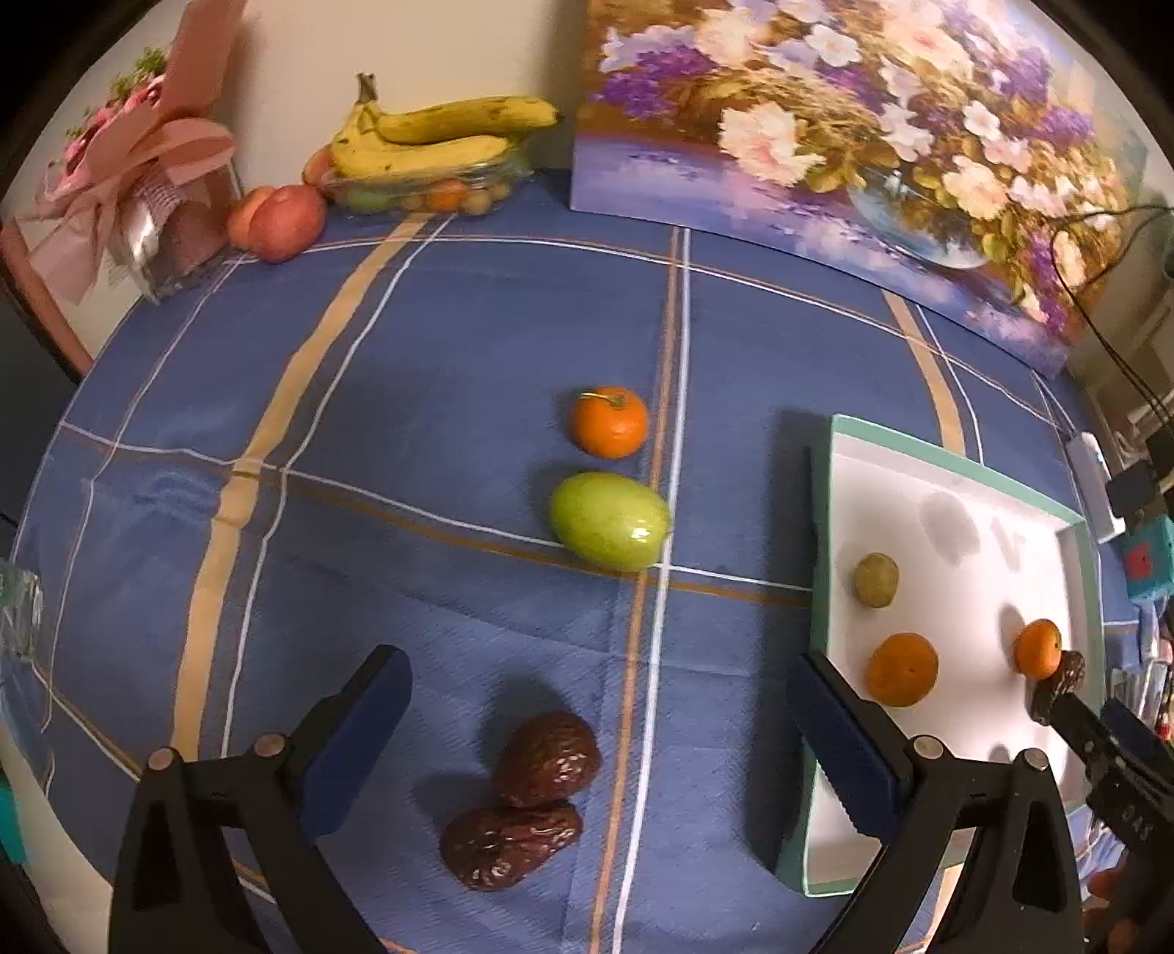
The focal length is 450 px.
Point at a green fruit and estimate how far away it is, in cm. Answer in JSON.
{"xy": [605, 518], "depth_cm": 17.6}
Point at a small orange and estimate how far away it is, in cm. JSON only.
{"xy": [609, 425], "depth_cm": 20.3}
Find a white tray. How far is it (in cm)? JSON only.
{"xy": [894, 498], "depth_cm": 22.3}
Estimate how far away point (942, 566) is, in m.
0.208
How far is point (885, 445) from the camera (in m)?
0.217
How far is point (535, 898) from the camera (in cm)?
13.7
